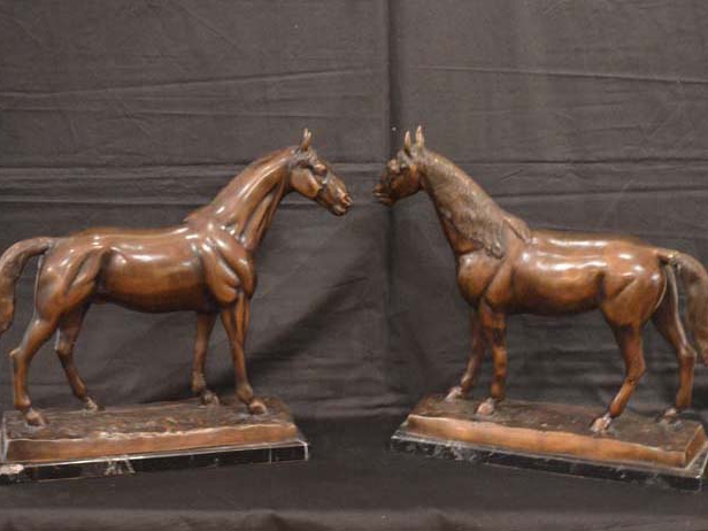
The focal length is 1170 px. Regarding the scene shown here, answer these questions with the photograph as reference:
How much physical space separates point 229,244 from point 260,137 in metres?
0.36

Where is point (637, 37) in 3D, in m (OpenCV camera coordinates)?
(0.52, -0.42, 2.14)

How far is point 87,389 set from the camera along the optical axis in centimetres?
214

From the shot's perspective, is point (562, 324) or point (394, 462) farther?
point (562, 324)

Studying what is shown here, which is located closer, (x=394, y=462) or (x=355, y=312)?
(x=394, y=462)

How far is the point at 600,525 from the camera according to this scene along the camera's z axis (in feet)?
5.39

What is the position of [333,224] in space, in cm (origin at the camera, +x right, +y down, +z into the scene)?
(-4, -8, 219)

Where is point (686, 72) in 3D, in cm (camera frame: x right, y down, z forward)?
(61, -35, 214)

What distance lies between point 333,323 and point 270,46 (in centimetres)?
53

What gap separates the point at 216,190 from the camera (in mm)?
2135

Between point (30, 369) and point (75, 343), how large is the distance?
0.17 meters

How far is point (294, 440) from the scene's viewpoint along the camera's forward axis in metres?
1.87

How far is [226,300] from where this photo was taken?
185 centimetres

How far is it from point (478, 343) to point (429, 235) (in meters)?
0.31

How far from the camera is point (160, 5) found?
2.08 m

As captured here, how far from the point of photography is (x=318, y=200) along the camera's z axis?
1925 millimetres

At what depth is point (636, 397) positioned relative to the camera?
2.23 m

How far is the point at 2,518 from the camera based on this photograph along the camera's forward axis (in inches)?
64.3

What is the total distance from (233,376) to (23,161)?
0.55 m

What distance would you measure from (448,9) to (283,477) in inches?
35.7
